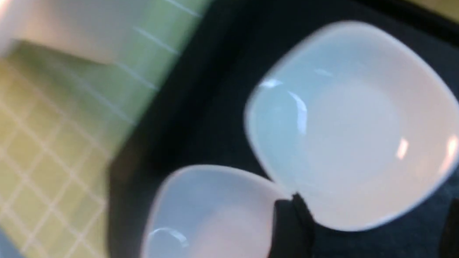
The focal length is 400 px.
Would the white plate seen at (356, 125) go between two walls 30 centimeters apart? Yes.
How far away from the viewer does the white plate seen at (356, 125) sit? 29.7 centimeters or so.
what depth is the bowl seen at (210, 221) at The depth is 32.4 centimeters.
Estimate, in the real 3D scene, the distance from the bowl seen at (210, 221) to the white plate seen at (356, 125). I'd say 13.8 centimeters.
